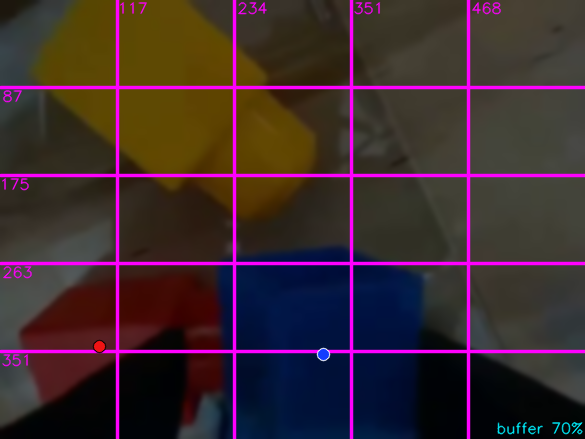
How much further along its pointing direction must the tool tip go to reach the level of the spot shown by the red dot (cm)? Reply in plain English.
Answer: I'd say 0.6 centimeters.
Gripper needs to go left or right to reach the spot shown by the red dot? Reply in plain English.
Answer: Confirmed: left.
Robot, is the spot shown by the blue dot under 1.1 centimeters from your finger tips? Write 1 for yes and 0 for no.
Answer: 0
